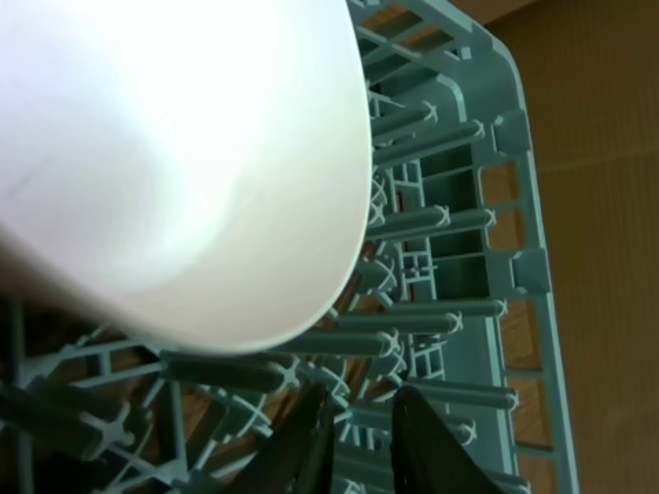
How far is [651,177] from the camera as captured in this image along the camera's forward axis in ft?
1.350

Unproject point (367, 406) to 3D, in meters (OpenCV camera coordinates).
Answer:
(0.022, 0.093, 0.258)

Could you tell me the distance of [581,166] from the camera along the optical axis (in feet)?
1.497

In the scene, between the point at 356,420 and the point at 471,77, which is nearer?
the point at 356,420

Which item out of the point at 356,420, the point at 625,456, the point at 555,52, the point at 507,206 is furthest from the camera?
the point at 555,52

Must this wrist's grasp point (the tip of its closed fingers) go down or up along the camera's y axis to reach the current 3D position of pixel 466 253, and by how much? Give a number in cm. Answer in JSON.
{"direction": "up", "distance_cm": 3.0}

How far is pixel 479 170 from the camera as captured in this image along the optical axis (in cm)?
30.7

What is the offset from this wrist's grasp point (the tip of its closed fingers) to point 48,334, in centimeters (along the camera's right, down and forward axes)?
(-10.3, -0.4, 6.6)

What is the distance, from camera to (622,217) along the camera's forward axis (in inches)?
16.93

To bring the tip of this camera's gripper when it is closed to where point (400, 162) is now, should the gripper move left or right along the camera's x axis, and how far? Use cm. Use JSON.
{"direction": "right", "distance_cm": 4.2}

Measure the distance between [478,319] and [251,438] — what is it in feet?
0.579

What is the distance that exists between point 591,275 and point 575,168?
0.116m

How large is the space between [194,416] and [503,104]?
263 millimetres

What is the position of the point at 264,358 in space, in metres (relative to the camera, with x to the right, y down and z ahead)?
(-0.021, 0.036, 0.146)

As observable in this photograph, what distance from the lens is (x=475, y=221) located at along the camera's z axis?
0.253 meters

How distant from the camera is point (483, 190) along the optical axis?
0.307m

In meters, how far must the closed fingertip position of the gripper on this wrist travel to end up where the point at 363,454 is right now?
0.115

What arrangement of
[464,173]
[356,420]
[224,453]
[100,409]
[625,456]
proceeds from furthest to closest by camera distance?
1. [625,456]
2. [464,173]
3. [356,420]
4. [224,453]
5. [100,409]

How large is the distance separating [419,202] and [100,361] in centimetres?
23.6

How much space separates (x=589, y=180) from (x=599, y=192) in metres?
0.017

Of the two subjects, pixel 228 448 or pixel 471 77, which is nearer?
pixel 228 448

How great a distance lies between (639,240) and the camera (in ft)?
1.377

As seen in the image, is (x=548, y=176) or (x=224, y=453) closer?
(x=224, y=453)

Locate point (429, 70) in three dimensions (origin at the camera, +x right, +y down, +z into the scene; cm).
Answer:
(6.5, -11.5, 28.6)

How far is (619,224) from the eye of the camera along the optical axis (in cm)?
43.1

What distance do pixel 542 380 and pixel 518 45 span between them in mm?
395

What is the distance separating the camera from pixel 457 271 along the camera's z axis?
322 millimetres
